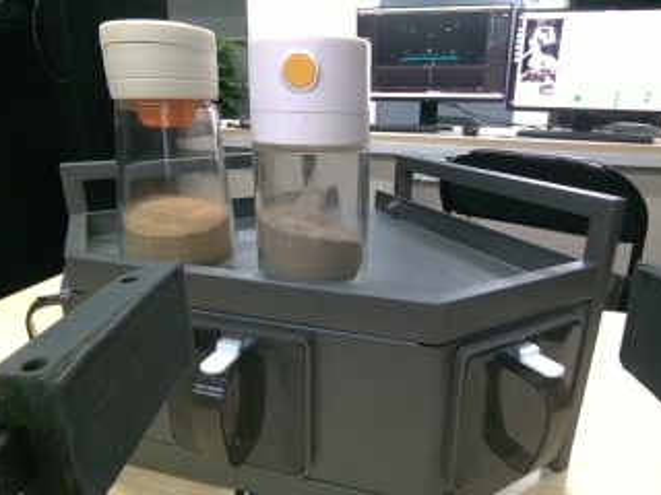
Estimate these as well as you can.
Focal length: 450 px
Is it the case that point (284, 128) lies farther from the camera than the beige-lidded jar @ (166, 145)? no
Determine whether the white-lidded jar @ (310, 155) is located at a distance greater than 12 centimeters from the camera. yes
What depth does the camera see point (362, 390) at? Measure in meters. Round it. 0.19 meters
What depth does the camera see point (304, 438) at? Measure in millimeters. 208 millimeters
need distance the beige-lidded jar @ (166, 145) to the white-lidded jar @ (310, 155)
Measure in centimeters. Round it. 9 centimeters
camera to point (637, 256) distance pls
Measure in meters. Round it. 0.83 meters
